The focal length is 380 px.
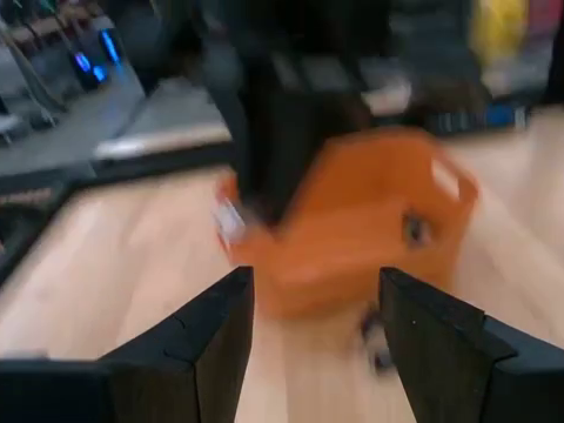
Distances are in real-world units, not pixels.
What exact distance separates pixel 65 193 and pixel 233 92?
45.7cm

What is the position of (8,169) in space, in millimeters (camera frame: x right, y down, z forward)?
(-2154, -328, 3013)

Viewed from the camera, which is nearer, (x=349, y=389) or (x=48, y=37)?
(x=349, y=389)

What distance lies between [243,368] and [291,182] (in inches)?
4.35

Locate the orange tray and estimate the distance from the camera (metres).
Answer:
[344, 229], 0.383 metres

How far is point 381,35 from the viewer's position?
0.155 metres

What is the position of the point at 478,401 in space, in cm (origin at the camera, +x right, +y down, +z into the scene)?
(3.2, 3.1, 6.1)

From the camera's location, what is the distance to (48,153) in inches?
125.67

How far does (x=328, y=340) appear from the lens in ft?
0.931

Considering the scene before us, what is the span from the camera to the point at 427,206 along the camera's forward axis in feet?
1.187

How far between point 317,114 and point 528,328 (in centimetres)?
22.3

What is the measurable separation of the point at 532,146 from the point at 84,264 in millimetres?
546

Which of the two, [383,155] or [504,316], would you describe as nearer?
[504,316]

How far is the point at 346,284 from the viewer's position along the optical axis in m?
0.292

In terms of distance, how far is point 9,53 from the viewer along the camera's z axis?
3751 mm

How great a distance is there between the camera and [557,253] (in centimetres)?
31.6

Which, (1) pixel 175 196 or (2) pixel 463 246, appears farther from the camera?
(1) pixel 175 196

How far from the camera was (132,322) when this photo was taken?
333 millimetres
